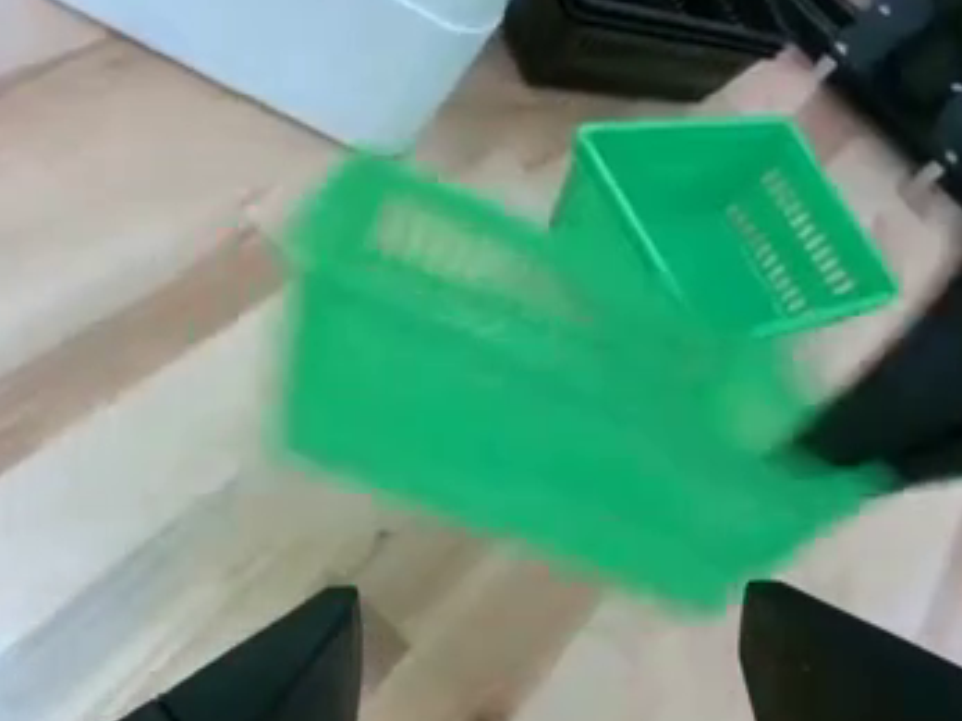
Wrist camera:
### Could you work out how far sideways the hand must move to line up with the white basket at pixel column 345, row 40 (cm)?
left: 6.0

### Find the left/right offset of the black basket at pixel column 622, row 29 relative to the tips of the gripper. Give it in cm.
right: 6.6

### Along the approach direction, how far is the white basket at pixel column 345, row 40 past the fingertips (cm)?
29.4

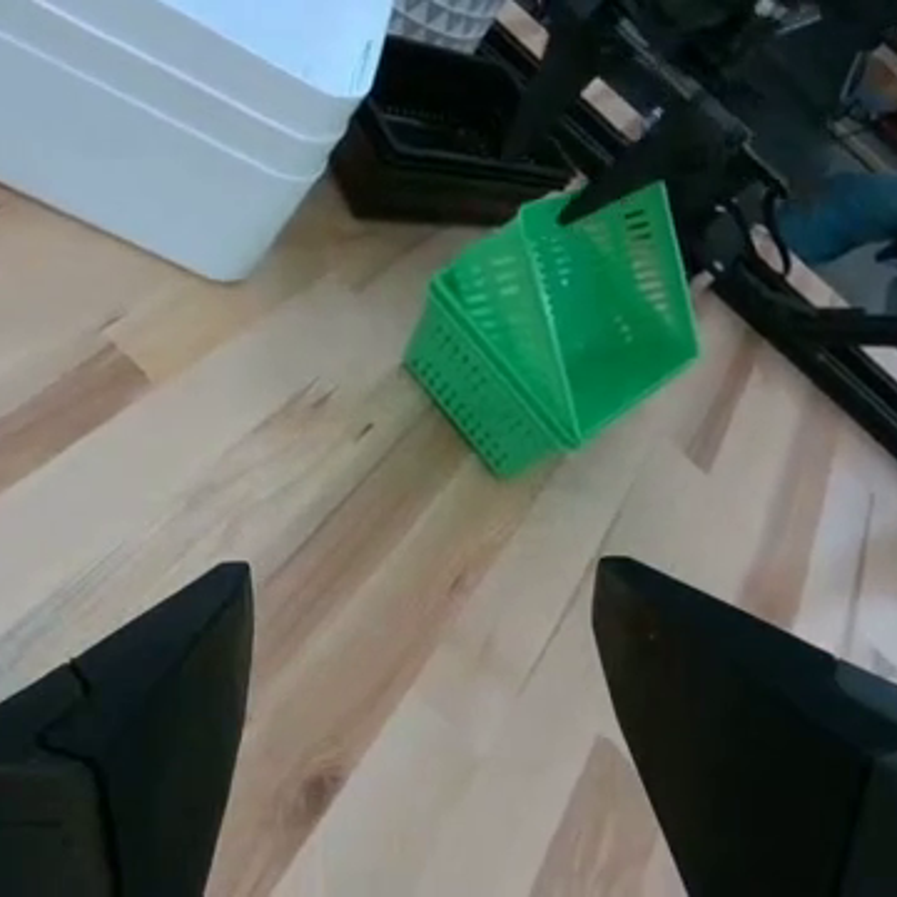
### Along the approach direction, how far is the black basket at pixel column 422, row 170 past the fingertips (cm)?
40.9

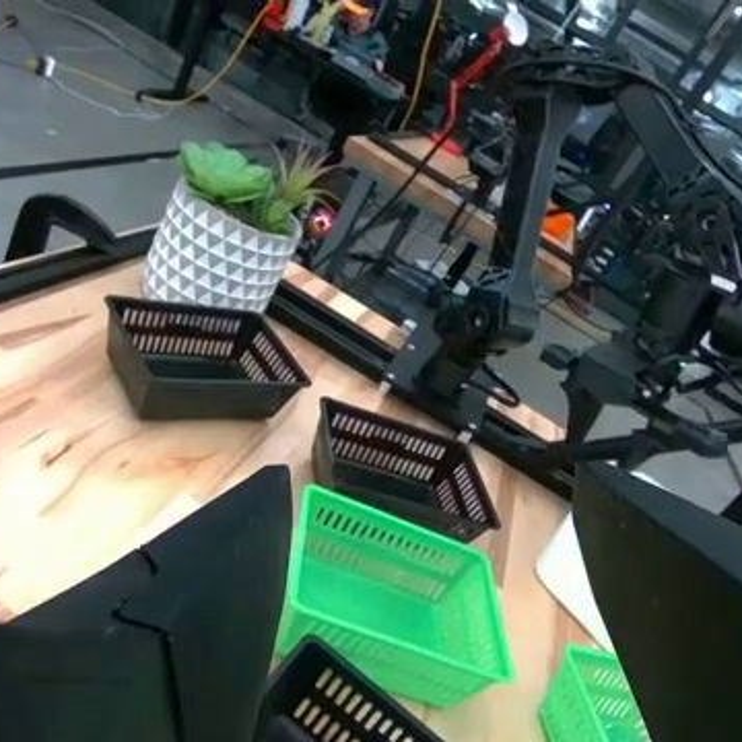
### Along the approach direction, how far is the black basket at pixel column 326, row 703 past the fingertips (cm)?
19.0

